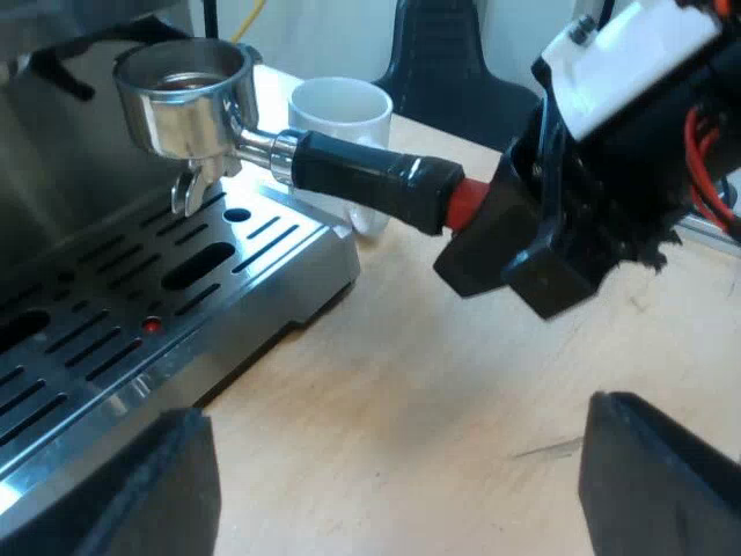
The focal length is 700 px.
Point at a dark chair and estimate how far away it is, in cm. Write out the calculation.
Pixel: (446, 68)
Edge pixels: (394, 42), (535, 93)
Size in pixels = √((535 - 394)² + (93 - 42)²) = 150 px
Actual size ≈ 25.8 cm
Depth = focal length · actual size / size in pixels = 700 · 25.8 / 150 = 120.4 cm
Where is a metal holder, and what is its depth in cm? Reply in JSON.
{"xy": [191, 93], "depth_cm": 30.8}
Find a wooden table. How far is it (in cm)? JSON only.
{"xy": [428, 394], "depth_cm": 44.8}
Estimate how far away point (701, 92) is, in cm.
20.6
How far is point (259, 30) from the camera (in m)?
1.605
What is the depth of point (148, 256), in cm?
43.7
